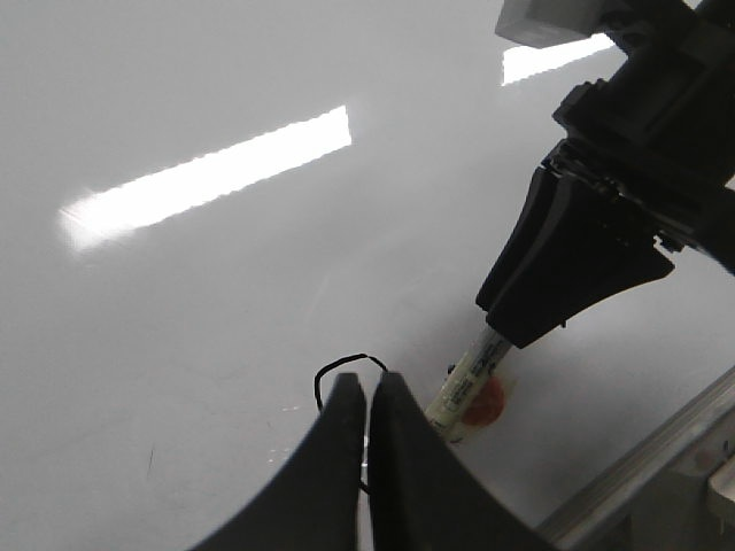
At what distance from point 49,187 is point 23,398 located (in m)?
0.106

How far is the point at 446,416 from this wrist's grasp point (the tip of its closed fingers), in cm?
14.7

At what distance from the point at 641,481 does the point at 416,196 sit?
20.9 centimetres

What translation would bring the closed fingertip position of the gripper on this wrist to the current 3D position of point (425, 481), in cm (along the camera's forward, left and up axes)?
(-4.2, -0.8, 0.3)

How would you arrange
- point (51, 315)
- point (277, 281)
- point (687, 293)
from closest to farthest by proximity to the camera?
point (51, 315) < point (277, 281) < point (687, 293)

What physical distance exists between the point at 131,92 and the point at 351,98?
0.439 ft

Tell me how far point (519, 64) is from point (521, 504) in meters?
0.310

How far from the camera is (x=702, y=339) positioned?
0.385 m

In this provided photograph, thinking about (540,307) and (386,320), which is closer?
(540,307)

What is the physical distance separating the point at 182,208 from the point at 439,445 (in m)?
0.254

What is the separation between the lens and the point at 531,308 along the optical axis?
0.763ft

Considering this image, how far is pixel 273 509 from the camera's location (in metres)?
0.067

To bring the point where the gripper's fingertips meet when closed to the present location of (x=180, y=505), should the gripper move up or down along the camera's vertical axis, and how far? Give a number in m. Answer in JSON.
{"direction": "down", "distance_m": 0.079}

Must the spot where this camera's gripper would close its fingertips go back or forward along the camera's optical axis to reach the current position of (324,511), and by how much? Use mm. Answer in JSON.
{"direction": "back", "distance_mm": 49}

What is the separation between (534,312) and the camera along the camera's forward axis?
23.3 centimetres

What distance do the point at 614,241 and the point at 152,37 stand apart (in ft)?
0.945

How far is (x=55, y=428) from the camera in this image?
0.813 ft

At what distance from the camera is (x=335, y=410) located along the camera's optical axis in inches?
3.65

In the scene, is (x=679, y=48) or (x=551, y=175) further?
(x=551, y=175)

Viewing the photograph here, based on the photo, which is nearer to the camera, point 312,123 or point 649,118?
point 649,118

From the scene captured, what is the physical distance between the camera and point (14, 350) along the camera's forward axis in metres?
0.255

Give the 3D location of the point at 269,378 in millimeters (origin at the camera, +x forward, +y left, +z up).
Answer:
(285, 50, -63)

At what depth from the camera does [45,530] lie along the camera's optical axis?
232mm

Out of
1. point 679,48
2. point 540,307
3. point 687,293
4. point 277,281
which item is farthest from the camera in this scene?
point 687,293

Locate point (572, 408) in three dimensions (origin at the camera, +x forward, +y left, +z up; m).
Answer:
(0.334, -0.120, -0.091)

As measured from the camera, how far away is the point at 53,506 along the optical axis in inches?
9.31

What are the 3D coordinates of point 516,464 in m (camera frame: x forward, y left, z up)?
(0.310, -0.081, -0.115)
